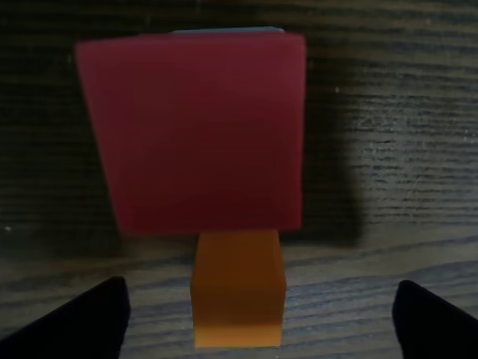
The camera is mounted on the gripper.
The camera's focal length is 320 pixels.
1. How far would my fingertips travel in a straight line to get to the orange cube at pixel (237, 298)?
Distance from the claw tips to the orange cube at pixel (237, 298) is estimated at 0.6 inches.
